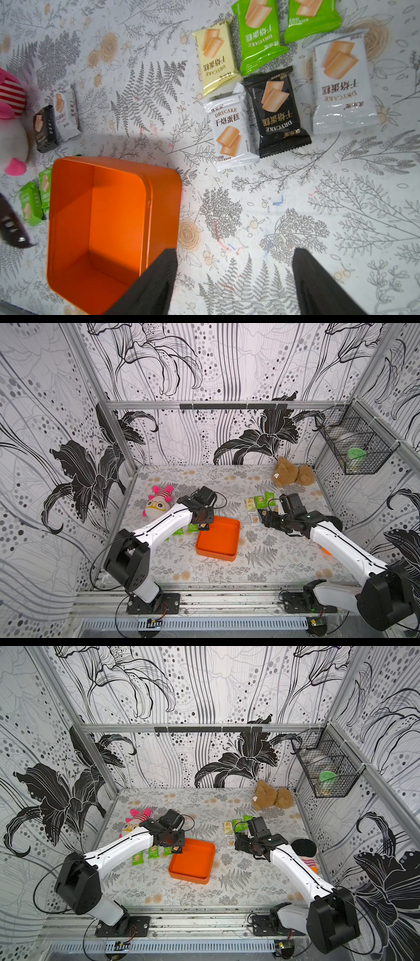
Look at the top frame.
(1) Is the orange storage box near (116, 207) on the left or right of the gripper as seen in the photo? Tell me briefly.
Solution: Confirmed: left.
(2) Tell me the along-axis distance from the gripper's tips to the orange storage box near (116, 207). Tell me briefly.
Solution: Roughly 159 mm ahead of the tips.
